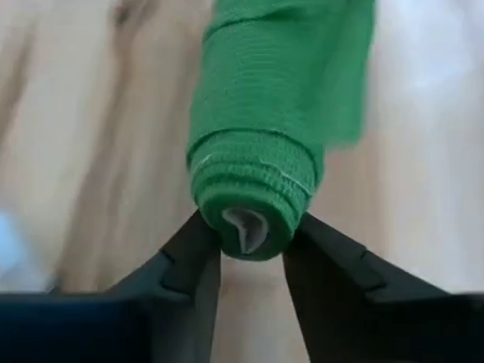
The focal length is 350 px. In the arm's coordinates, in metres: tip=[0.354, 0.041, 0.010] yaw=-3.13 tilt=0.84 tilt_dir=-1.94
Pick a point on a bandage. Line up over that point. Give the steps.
Bandage: at (267, 114)
Going straight down, the gripper lands at: (251, 225)
Error right in the image ≈ -0.012 m, ignoring height (the point only appears right of the landing spot because of the viewpoint)
Error up in the image ≈ 0.019 m
Image right, in the arm's axes = (cos(yaw), sin(yaw)) = (cos(-3.13), sin(-3.13)) = (-1.000, -0.012)
Image up, in the arm's axes = (-sin(yaw), cos(yaw)) = (0.012, -1.000)
Move = error right × image right + error up × image up = -0.012 × (-1.000, -0.012) + 0.019 × (0.012, -1.000) = (0.012, -0.019) m
Goal = tip + move = (0.354, 0.041) + (0.012, -0.019) = (0.366, 0.022) m
Length of the move = √(0.012² + (-0.019)²) = 0.022 m
Lined up to begin with (within 0.02 m)? 0.022 ≥ 0.02, so no
